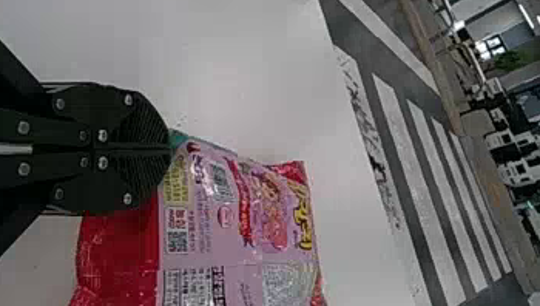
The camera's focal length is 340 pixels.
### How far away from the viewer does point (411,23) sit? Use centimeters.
656.9

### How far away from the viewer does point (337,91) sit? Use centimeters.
59.0

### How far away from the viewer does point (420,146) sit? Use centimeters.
373.6

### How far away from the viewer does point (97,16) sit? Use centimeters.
28.4

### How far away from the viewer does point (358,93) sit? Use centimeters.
289.4

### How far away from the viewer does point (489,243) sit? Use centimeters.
450.4

